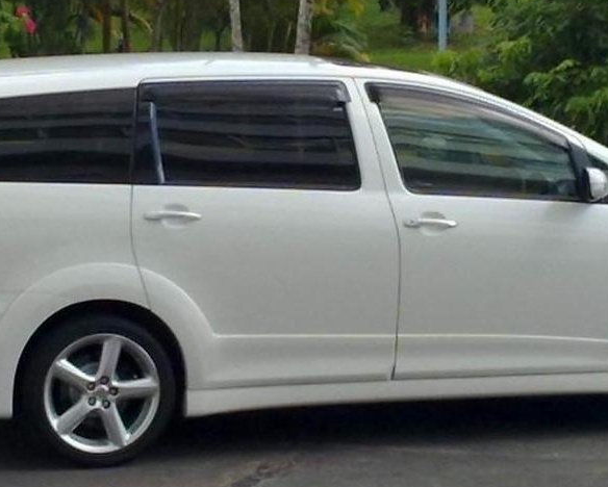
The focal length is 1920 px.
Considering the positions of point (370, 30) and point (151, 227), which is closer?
point (151, 227)

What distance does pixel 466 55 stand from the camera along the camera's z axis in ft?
61.6

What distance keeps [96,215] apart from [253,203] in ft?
2.12

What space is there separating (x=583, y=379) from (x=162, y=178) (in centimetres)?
202

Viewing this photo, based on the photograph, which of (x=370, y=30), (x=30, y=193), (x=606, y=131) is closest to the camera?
(x=30, y=193)

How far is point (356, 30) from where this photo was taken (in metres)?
35.6

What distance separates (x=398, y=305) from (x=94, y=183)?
1358mm

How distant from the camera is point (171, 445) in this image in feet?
27.2

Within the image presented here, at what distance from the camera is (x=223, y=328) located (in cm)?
784

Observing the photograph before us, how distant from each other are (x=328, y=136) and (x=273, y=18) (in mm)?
23140

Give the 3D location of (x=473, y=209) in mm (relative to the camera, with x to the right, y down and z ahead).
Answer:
(714, -142, 8081)

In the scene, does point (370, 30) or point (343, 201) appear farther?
point (370, 30)

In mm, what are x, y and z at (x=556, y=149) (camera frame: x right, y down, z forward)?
(1096, -408, 8291)

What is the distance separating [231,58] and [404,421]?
6.13 feet

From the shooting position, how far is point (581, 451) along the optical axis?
8.19 meters

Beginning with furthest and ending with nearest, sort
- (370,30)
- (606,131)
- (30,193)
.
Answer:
(370,30), (606,131), (30,193)

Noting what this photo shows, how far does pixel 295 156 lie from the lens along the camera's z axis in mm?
7992

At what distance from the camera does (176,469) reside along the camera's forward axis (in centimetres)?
788

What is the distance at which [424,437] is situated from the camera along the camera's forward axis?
8492mm

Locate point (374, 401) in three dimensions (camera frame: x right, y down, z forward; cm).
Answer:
(30, 66, 811)

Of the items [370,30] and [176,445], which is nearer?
[176,445]

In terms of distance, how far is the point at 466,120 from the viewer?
8225 mm

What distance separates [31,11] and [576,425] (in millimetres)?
21365
